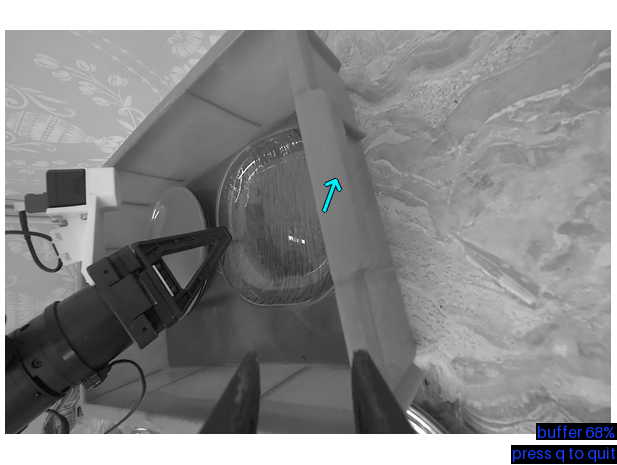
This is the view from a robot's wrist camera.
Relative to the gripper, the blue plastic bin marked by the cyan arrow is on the right.
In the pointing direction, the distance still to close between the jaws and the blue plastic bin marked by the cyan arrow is 64 millimeters.
